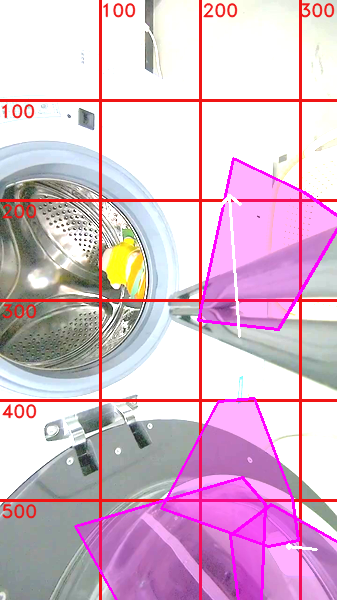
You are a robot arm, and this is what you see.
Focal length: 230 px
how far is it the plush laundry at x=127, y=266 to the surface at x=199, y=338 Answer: 10 inches
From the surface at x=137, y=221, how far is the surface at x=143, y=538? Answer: 17 inches
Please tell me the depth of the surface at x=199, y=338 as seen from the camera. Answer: 18 inches
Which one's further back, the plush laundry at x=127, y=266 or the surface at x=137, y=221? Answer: the plush laundry at x=127, y=266
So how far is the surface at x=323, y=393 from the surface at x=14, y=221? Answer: 33 inches
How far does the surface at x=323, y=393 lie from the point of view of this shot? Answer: 20 inches
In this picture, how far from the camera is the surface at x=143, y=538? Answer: 9 inches
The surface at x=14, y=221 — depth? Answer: 22 inches
